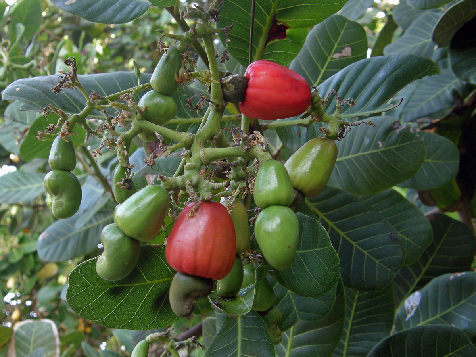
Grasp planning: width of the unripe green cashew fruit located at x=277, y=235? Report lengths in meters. 0.023 m
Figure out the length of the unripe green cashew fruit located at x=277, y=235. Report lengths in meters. 0.035 m
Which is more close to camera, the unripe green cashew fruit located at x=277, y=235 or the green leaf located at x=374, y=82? The unripe green cashew fruit
